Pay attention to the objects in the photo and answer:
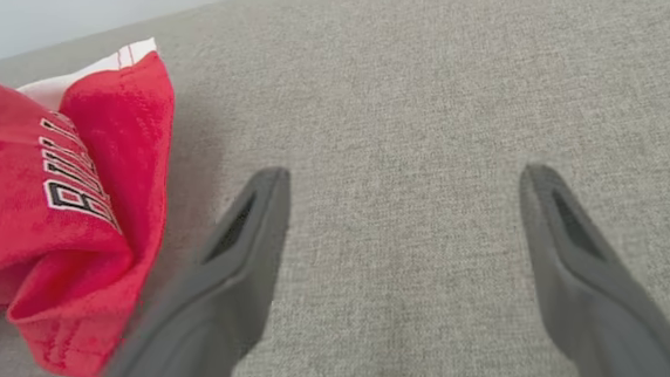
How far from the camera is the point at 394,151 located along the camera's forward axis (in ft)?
0.714

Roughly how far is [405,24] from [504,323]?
0.170 meters

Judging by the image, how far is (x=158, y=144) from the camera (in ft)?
0.704

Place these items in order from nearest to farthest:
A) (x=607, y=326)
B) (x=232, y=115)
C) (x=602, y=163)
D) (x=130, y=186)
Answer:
(x=607, y=326) < (x=602, y=163) < (x=130, y=186) < (x=232, y=115)

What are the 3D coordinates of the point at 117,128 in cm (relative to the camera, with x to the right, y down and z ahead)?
(-8.2, -2.4, 22.8)

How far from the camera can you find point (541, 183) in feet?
0.310

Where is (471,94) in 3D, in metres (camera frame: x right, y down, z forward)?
(0.054, -0.038, 0.224)

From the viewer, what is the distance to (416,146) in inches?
8.49

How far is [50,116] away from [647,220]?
0.205m

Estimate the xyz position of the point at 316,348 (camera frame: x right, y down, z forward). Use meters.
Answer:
(-0.005, 0.047, 0.178)

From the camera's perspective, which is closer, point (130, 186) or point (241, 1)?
point (130, 186)

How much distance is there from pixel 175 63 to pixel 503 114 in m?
0.201

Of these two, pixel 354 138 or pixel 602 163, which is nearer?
pixel 602 163

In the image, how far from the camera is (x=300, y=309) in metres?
0.188

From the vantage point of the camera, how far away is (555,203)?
93mm

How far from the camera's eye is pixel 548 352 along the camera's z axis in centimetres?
15.2

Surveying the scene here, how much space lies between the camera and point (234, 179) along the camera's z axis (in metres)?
0.238

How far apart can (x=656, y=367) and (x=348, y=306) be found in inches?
4.82

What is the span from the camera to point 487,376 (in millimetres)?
155

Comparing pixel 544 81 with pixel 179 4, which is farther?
pixel 179 4

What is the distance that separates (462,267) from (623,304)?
0.104 metres

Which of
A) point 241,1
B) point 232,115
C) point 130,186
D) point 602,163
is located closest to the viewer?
point 602,163

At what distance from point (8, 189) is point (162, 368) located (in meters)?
0.142
